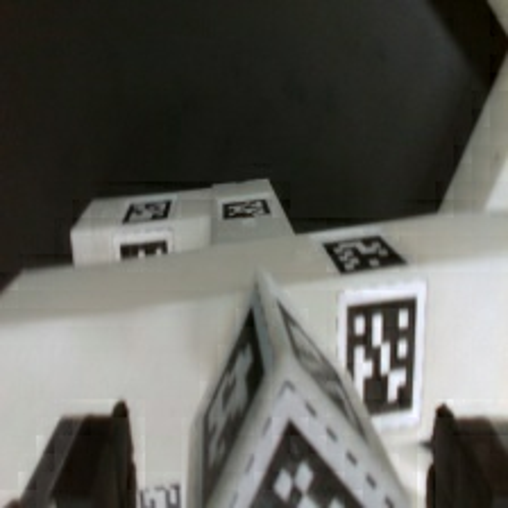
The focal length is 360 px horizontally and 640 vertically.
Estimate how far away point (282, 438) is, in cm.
6.2
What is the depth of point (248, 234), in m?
0.133
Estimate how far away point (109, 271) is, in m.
0.112
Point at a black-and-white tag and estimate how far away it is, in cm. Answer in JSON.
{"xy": [368, 252], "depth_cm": 11.1}
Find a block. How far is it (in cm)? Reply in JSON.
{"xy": [248, 209], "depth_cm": 15.4}
